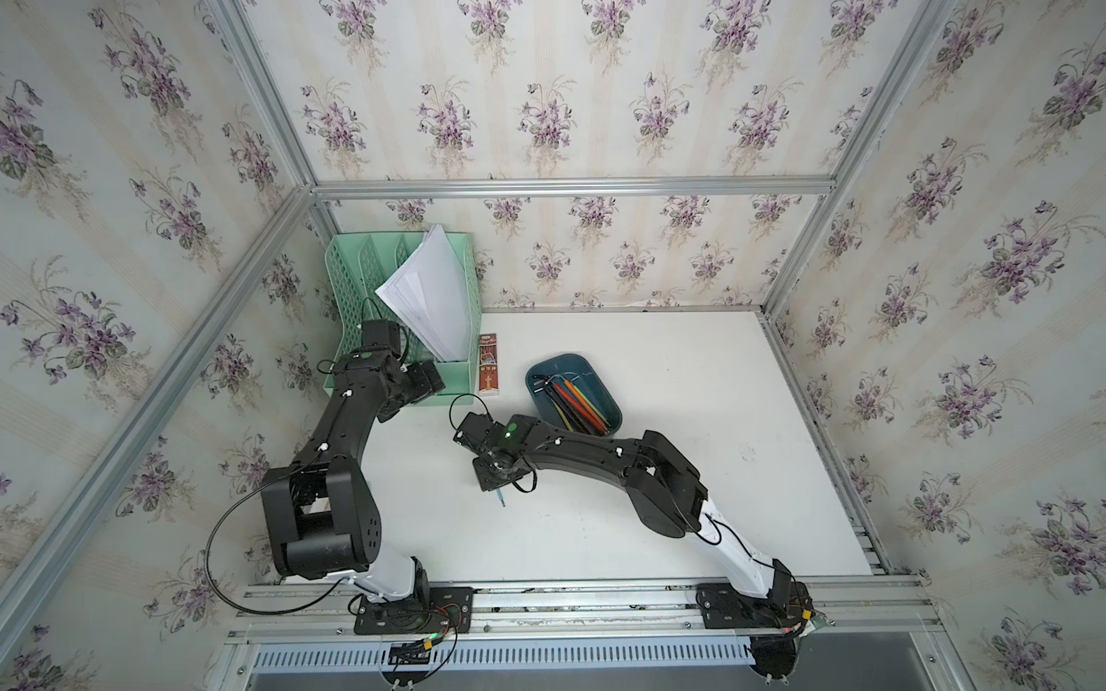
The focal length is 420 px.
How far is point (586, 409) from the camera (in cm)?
100.8
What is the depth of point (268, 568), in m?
0.827
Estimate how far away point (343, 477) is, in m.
0.437
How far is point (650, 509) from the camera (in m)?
0.535
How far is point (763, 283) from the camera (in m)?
1.225
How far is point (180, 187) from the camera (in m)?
0.650
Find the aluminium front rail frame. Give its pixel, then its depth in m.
(518, 614), 0.755 m
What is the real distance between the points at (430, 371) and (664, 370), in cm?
59.5
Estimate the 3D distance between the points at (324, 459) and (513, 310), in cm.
85.5
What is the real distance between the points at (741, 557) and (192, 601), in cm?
84.7
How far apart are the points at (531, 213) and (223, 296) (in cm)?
65.5
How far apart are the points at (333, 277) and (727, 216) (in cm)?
98.7
